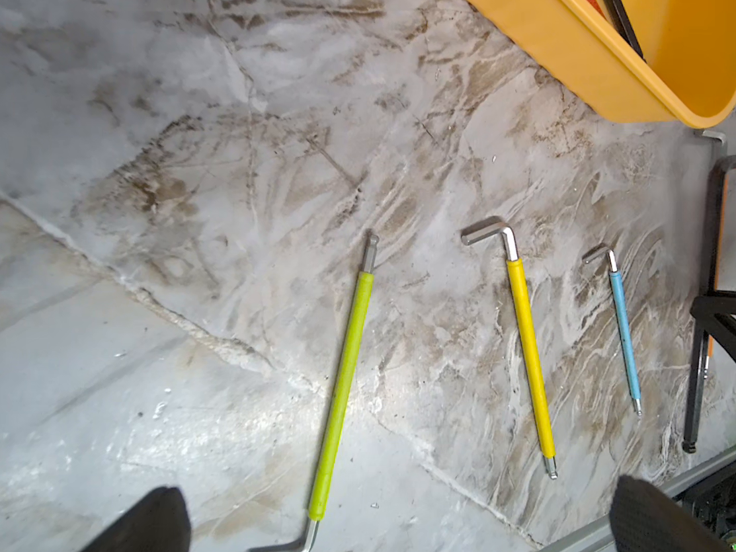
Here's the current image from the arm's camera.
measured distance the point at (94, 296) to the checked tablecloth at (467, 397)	checked tablecloth not visible
the point at (342, 242) range from camera	0.23 metres
yellow-orange storage box (x, y)	(528, 0)
